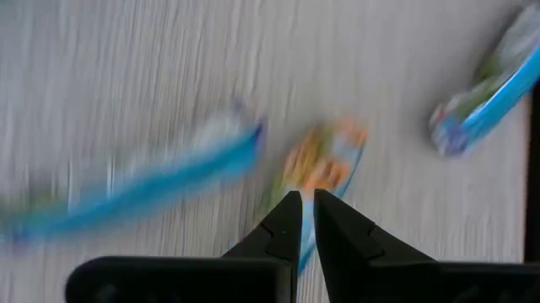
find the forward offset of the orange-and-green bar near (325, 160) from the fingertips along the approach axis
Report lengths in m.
0.069 m ahead.
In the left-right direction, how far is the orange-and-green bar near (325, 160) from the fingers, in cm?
Estimate: 2.4 cm right.
